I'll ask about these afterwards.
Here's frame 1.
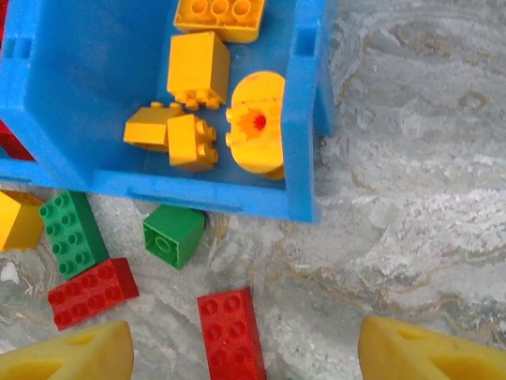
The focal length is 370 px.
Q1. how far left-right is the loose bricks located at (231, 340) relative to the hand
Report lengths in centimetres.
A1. 0.7 to the left

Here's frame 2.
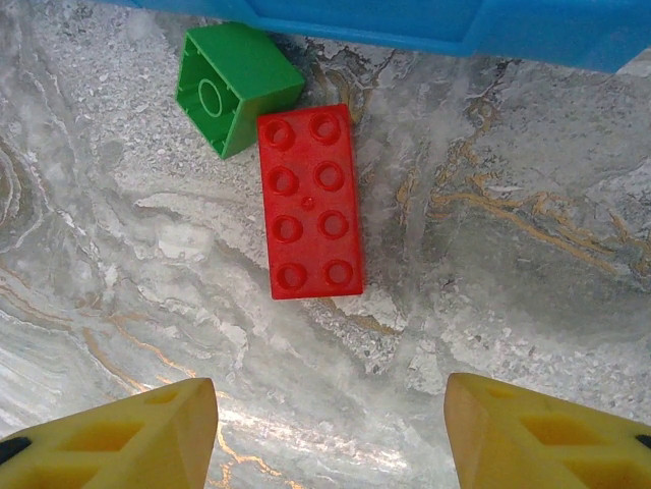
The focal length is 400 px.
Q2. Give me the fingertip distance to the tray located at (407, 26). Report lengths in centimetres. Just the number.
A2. 10.2

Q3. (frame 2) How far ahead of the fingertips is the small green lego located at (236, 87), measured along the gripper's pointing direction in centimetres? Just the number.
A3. 6.5

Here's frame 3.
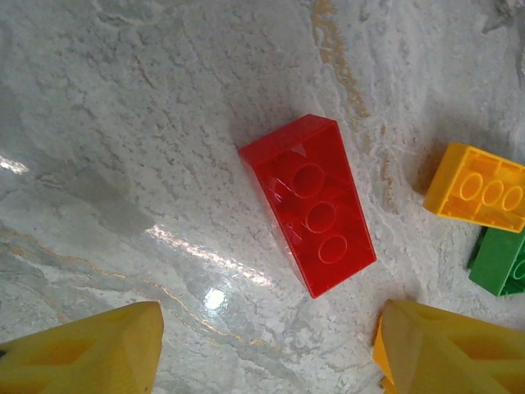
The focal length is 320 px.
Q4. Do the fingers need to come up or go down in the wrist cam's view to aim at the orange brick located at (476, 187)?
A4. up

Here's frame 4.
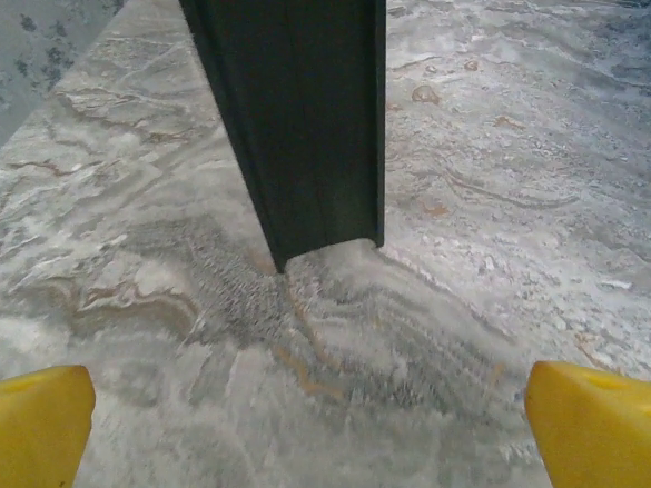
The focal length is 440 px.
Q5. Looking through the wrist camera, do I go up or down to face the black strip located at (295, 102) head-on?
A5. up

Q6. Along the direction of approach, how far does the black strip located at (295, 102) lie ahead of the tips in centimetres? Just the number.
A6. 5.0

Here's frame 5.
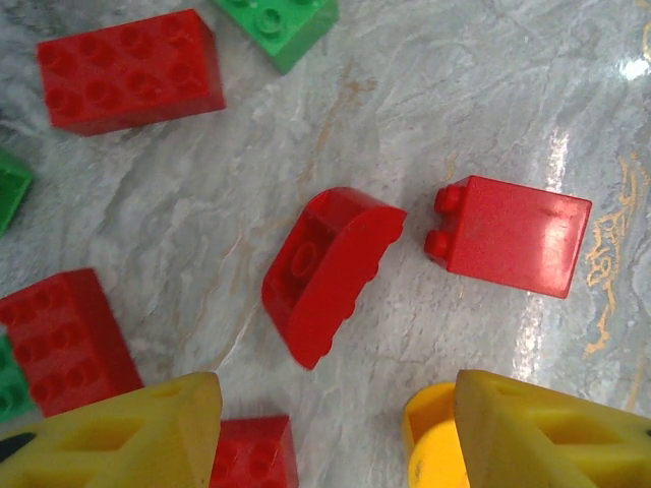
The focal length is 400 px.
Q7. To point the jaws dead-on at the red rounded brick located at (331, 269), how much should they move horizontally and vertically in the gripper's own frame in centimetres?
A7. 0.2 to the left, 1.0 up

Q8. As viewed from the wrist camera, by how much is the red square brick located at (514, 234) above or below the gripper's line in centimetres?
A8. 2.1 up

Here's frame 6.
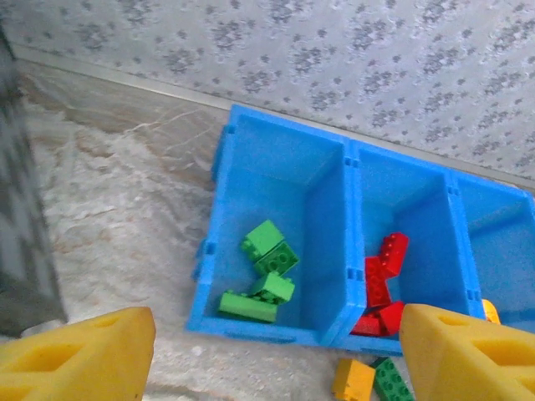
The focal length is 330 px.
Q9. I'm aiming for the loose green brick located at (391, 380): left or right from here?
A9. right

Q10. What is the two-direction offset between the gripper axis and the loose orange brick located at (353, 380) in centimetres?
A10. 8.9 to the right, 26.9 down

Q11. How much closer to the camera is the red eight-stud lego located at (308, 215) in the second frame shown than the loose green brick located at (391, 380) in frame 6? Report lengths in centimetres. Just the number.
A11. 25.8

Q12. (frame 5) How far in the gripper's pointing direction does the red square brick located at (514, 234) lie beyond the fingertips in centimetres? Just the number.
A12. 4.5

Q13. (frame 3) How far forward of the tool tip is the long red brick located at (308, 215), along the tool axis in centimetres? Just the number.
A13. 3.5

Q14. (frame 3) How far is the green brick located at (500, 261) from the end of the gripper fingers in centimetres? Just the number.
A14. 15.7

